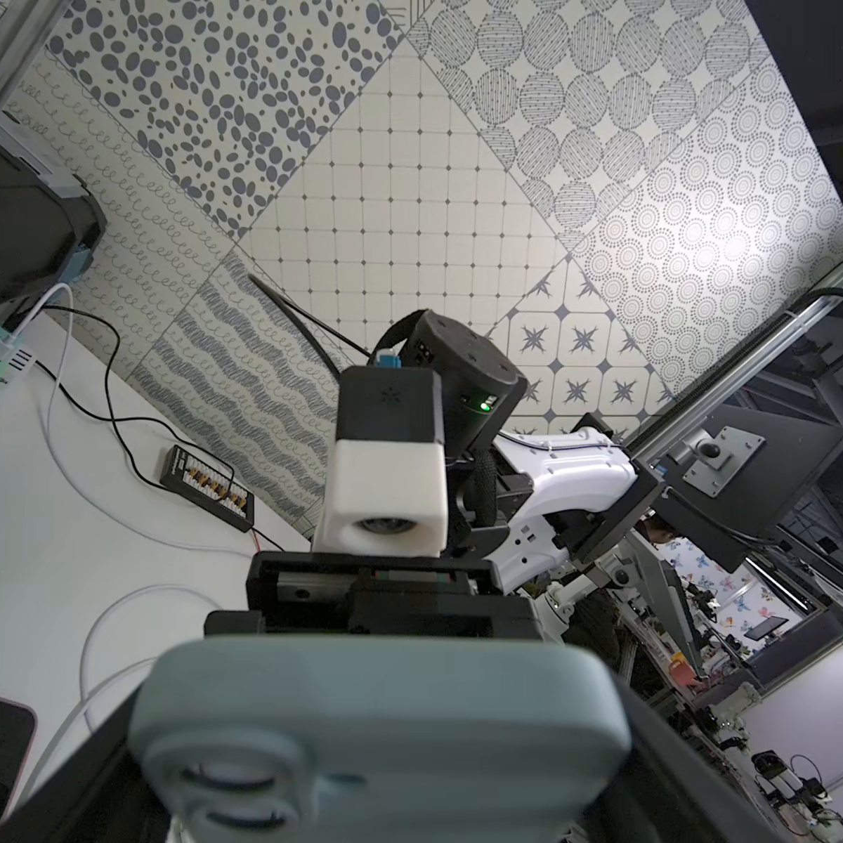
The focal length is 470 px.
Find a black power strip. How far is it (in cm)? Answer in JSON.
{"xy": [192, 478], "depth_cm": 64.9}
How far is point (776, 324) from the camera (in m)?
0.762
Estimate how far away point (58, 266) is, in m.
0.531
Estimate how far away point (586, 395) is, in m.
0.799
